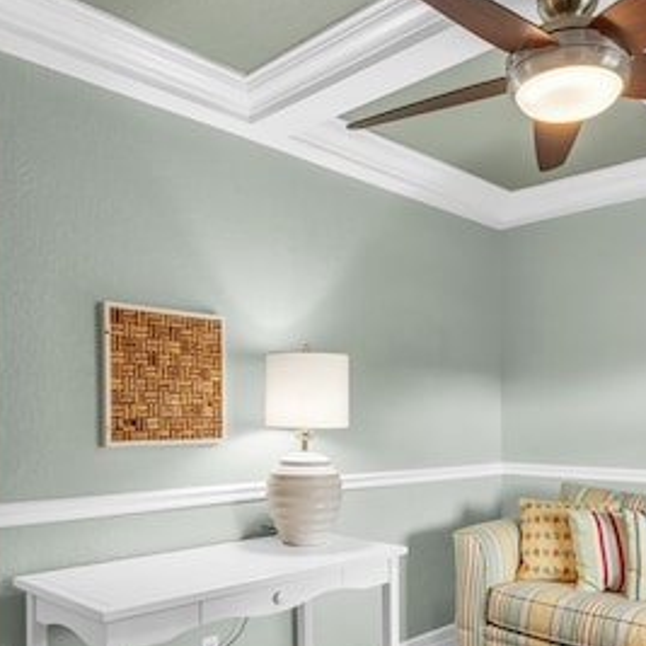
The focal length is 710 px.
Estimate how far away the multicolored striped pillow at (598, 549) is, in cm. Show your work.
Edges: (590, 508), (603, 592)
True size ~ 36.1 cm
Apparent size = sqrt((603 - 590)**2 + (592 - 508)**2) = 85 px
Distance from the camera = focal length * true size / apparent size = 710 * 36.1 / 85 = 301.5 cm
